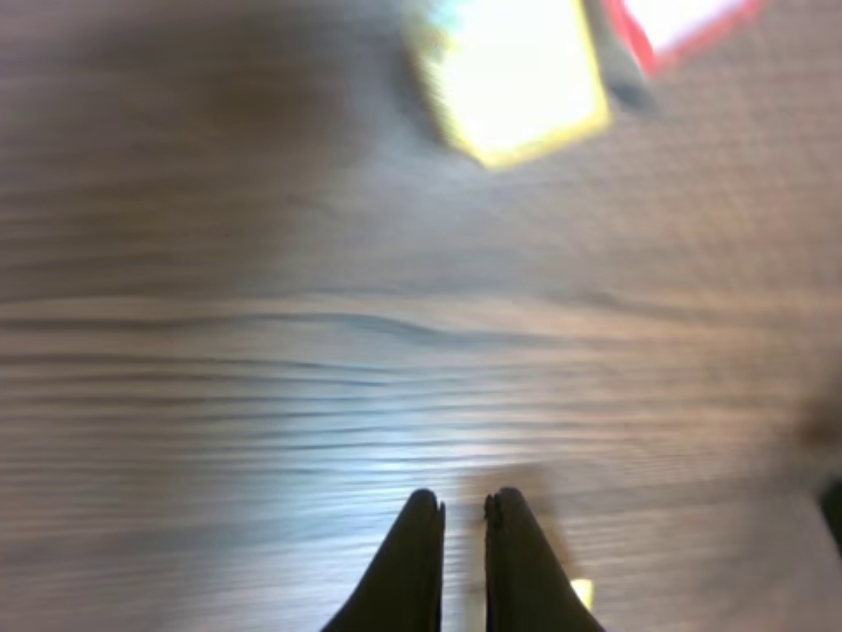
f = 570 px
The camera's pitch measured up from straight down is 22 degrees.
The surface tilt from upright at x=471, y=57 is 88 degrees.
